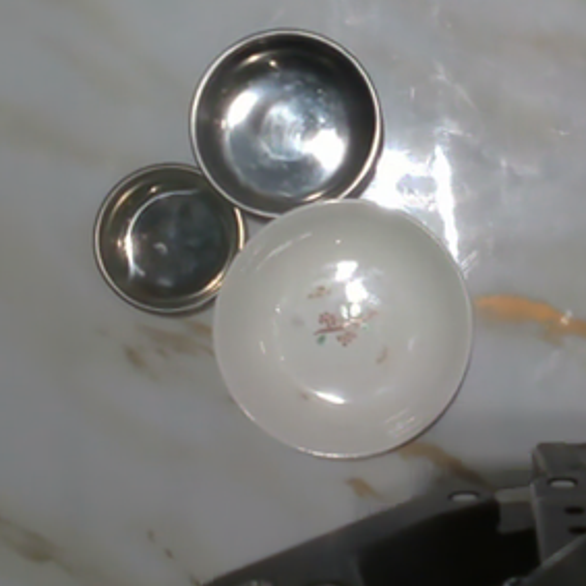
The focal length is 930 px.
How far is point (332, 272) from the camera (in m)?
0.384
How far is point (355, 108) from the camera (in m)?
0.389
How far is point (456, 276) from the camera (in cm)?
38.3
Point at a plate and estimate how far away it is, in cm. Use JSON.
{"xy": [342, 305], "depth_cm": 38.2}
